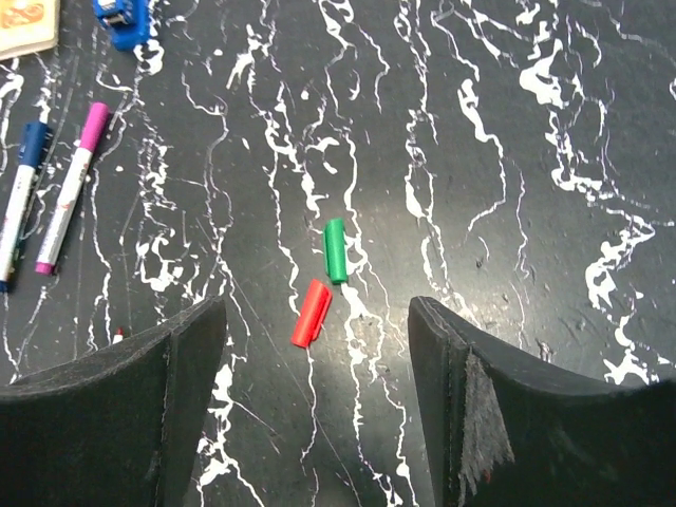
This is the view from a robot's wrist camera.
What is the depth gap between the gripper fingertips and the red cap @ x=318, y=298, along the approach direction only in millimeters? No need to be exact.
64 mm
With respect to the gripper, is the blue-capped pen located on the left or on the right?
left
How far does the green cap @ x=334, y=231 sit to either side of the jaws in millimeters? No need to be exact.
right: 7 mm
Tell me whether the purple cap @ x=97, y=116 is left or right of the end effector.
left
